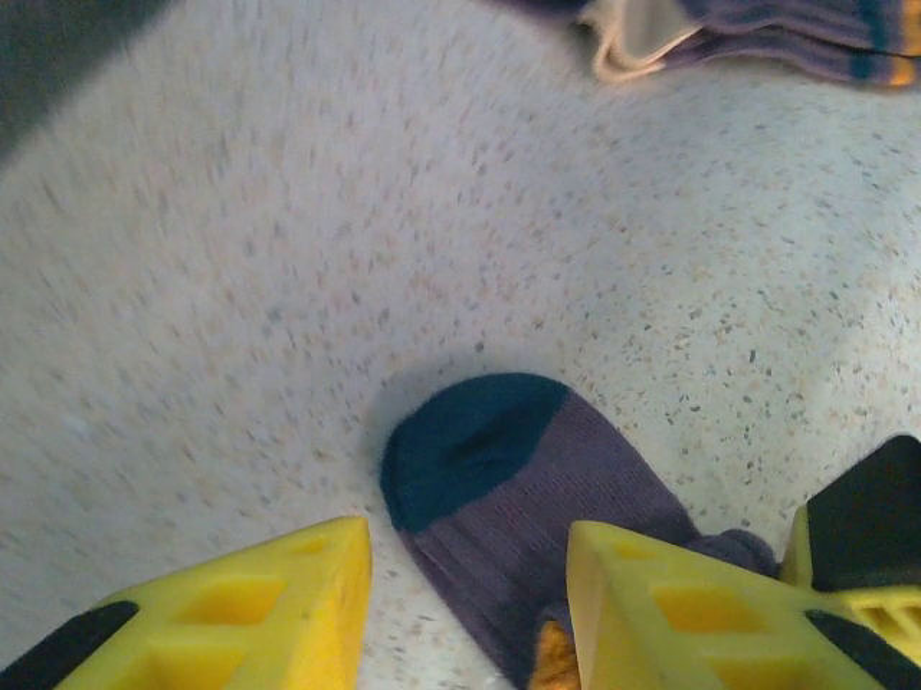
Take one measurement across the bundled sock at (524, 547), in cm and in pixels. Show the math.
Actual size ≈ 8.2 cm
Edges: (450, 607), (639, 456)
Size in the image = sqrt((639 - 450)^2 + (607 - 456)^2) = 242 px
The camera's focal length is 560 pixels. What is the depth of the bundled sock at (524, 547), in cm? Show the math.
Distance from the camera = focal length * actual size / size in the image = 560 * 8.2 / 242 = 19.0 cm
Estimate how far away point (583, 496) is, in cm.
19.0
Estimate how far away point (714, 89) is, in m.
0.244
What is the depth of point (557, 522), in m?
0.187
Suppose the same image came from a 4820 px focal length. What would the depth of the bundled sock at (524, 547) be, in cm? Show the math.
Distance from the camera = focal length * actual size / size in the image = 4820 * 8.2 / 242 = 163.3 cm
